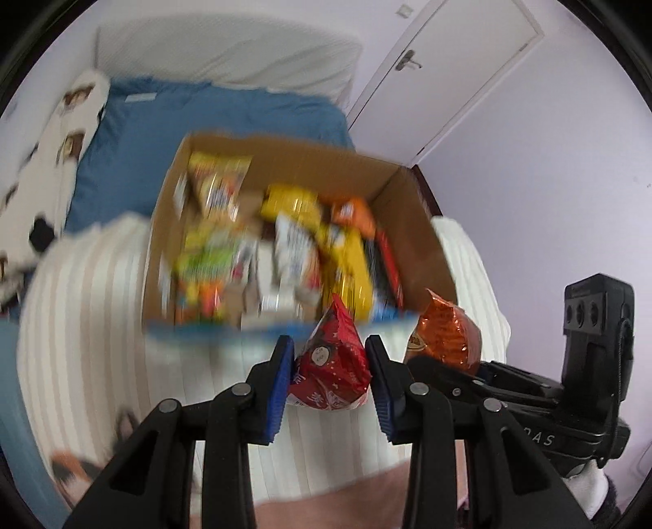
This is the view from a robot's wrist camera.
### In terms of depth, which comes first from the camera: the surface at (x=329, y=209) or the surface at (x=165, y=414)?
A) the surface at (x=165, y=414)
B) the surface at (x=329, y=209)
A) the surface at (x=165, y=414)

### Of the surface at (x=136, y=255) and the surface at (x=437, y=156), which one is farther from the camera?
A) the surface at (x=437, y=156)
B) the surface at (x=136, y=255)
A) the surface at (x=437, y=156)

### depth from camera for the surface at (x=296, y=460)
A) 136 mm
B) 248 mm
B) 248 mm

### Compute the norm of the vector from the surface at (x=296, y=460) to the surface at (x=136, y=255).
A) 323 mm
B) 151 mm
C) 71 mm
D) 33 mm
A) 323 mm

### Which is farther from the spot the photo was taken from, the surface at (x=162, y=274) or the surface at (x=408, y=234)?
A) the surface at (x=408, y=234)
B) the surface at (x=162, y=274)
A) the surface at (x=408, y=234)

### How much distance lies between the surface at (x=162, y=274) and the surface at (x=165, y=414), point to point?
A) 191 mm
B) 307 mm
A) 191 mm

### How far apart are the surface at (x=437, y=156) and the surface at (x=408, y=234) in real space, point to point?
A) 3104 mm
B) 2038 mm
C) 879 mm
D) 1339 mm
B) 2038 mm

